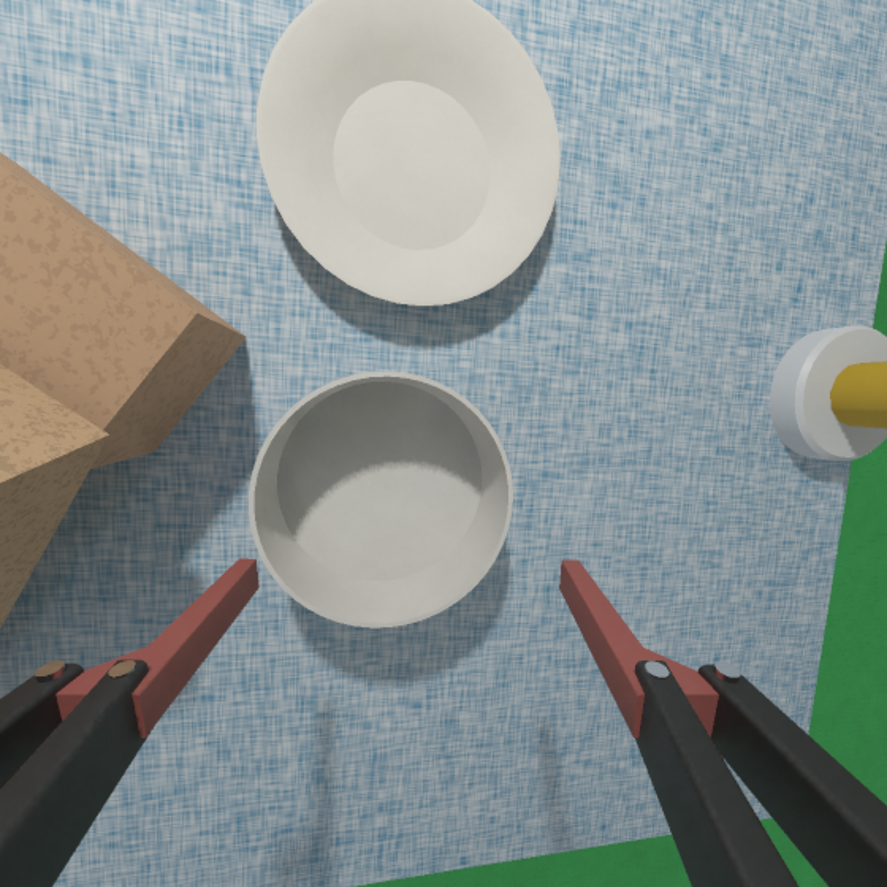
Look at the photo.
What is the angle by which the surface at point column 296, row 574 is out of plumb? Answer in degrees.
1°
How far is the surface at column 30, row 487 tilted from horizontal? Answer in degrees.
90°
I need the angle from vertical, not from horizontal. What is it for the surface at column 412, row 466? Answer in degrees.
90°
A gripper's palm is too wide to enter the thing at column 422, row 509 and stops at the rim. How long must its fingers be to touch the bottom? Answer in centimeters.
4.4 centimeters
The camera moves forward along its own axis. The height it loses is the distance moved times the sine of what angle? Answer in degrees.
78°
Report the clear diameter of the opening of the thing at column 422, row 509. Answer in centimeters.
11.6 centimeters
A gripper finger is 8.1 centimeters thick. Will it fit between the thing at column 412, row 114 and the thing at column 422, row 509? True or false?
false
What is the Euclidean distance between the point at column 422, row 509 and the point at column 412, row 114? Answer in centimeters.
21.3 centimeters
